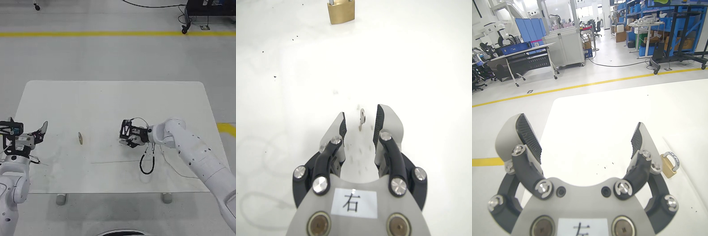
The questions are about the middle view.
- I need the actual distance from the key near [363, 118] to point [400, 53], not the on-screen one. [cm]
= 12.4
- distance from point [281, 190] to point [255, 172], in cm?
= 4.6
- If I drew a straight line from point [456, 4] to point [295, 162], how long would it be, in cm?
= 43.0
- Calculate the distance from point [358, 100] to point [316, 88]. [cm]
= 6.5
